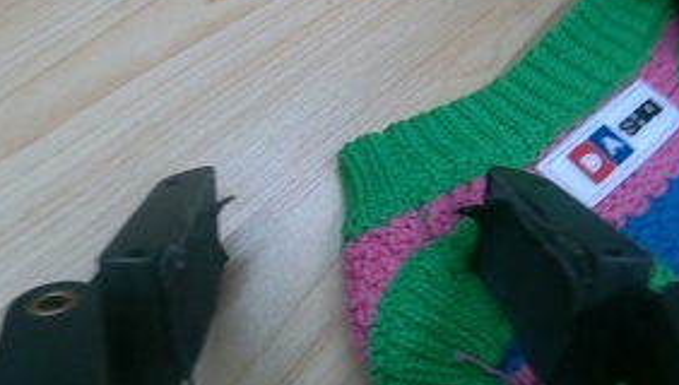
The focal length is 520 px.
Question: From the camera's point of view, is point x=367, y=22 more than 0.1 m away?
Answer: yes

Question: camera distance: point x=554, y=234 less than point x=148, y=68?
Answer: yes

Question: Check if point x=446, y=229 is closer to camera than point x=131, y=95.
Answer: yes

